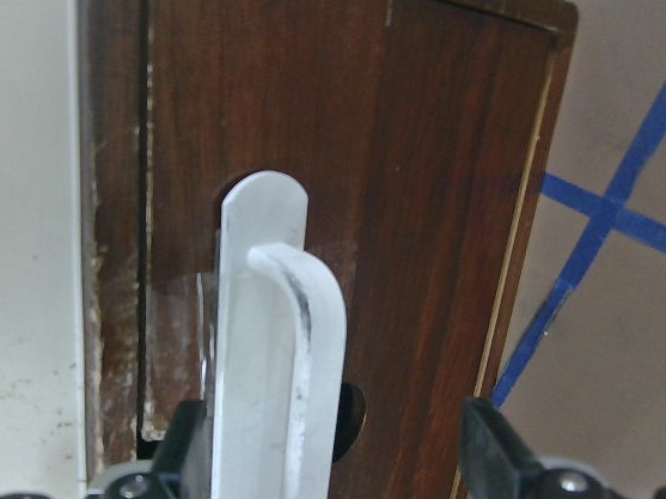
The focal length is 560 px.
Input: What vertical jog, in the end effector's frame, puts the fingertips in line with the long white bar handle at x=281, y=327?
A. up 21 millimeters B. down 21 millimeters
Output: A. up 21 millimeters
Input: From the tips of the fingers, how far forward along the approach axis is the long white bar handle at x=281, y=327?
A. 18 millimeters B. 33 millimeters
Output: A. 18 millimeters
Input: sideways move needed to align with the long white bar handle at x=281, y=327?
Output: left 15 millimeters
